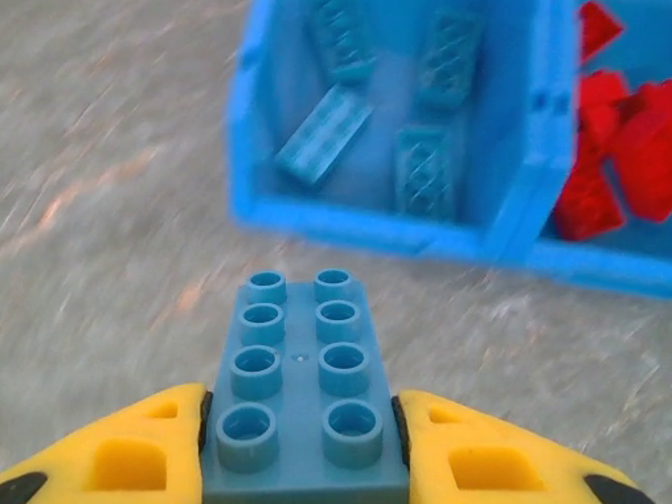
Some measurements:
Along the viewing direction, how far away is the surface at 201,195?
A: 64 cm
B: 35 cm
B
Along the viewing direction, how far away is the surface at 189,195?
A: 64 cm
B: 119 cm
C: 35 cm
C
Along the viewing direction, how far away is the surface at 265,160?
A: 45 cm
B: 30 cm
B
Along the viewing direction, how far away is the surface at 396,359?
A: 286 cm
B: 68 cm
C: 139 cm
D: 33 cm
D
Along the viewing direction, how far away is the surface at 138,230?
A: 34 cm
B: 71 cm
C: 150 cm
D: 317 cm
A
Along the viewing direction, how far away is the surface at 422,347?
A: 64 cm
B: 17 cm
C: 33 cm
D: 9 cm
C
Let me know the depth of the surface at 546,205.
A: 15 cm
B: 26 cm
B
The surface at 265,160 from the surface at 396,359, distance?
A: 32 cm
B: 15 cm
B
